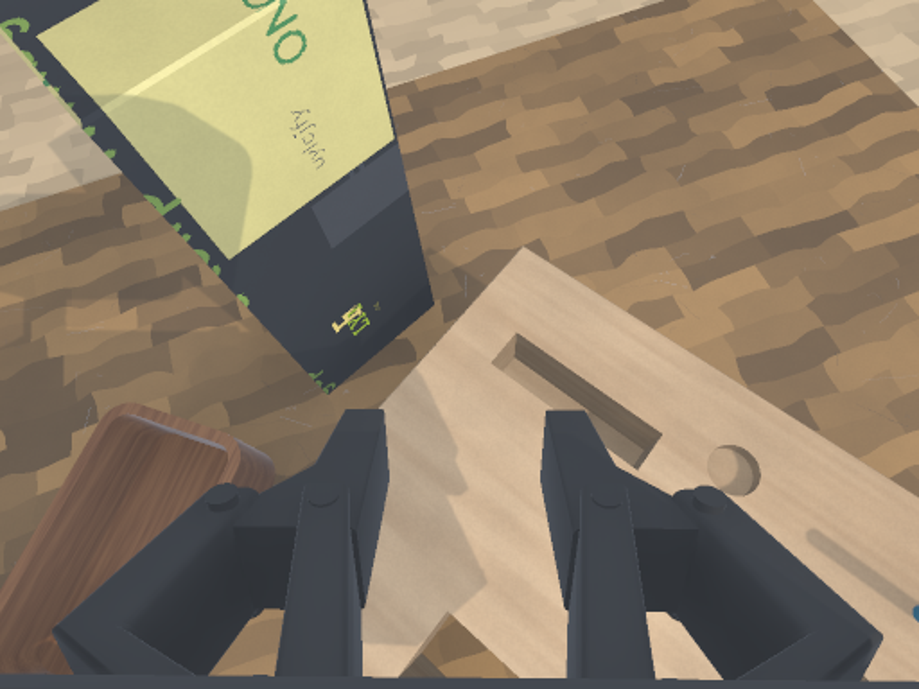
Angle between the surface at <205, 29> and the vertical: 90°
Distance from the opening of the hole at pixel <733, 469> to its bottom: 0.5 cm
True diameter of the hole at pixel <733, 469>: 1.4 cm
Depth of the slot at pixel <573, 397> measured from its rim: 2.2 cm
